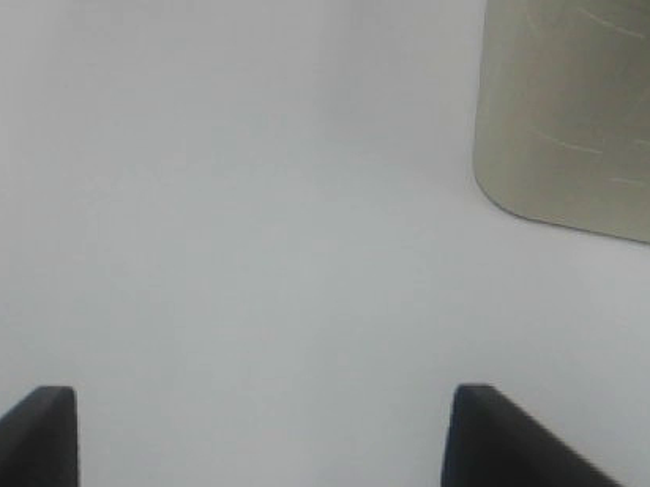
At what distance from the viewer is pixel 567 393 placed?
360mm

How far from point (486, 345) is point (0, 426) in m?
0.294

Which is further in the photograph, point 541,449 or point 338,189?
point 338,189

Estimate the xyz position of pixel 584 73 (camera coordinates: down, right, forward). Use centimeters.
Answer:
(-6.4, 9.6, 30.6)

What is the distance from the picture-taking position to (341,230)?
392 millimetres

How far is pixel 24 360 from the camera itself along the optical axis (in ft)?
1.097

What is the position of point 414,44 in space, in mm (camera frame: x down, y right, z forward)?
(-116, 52, 467)

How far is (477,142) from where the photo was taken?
1.351 ft

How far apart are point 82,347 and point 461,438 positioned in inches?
10.27

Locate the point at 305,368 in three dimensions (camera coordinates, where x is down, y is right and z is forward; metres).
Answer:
(0.055, -0.009, 0.351)

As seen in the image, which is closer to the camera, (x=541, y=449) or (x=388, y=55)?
(x=541, y=449)

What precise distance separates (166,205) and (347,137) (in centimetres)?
10.5

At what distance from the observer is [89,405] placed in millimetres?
328

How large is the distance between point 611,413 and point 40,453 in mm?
309

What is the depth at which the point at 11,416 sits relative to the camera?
101 millimetres

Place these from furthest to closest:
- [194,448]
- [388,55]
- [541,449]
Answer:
[388,55] > [194,448] > [541,449]

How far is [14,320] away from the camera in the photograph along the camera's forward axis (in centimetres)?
34.3

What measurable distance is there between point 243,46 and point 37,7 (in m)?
0.122

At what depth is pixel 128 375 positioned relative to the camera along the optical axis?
33.8 centimetres

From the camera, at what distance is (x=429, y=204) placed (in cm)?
40.7

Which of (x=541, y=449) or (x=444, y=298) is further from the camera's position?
(x=444, y=298)

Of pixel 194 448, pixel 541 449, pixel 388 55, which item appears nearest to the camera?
pixel 541 449

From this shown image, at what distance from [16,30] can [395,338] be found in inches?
10.67
